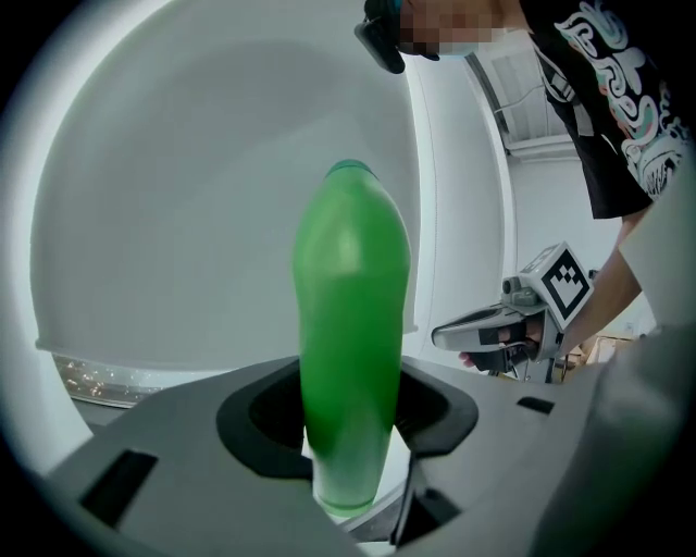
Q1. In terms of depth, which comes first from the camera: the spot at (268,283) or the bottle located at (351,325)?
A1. the bottle located at (351,325)

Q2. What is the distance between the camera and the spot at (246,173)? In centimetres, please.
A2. 19.4 cm

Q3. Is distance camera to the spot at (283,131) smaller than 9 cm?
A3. nope

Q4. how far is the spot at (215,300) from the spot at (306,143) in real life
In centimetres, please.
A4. 29.5 cm

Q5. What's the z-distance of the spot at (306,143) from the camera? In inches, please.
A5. 9.4 in

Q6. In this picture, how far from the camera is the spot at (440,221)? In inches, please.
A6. 14.9 in

